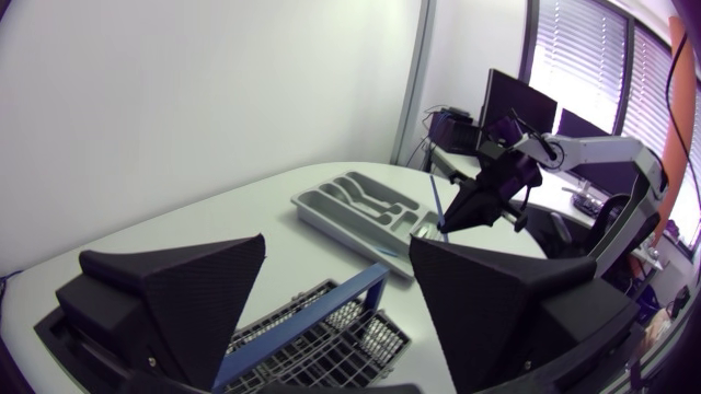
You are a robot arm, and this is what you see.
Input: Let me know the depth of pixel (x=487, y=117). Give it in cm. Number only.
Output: 109.9
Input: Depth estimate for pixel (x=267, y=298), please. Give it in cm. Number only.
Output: 40.7
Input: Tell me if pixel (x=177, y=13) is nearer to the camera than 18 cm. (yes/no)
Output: no
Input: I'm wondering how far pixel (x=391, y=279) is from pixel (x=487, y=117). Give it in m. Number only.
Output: 1.042
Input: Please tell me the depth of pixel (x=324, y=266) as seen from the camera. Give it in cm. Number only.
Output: 50.4
